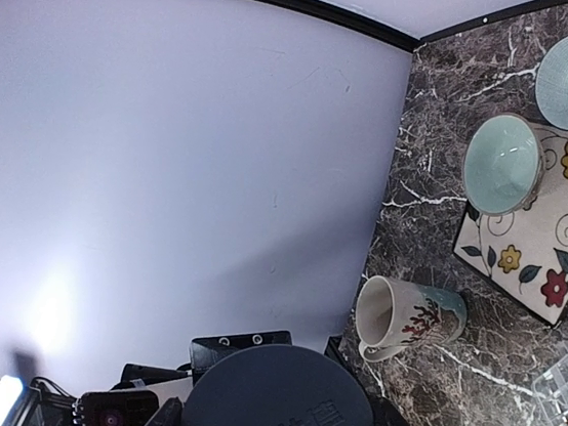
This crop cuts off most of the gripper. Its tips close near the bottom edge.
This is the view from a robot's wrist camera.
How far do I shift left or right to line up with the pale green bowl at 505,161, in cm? Right by 27.5 centimetres.
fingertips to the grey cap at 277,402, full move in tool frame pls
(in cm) Right by 0.0 centimetres, then up by 1.4 centimetres, then back by 0.6 centimetres.
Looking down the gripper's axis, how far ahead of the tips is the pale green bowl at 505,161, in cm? 29.6 centimetres.
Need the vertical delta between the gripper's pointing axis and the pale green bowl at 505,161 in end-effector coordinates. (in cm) Up by 1.9 centimetres.
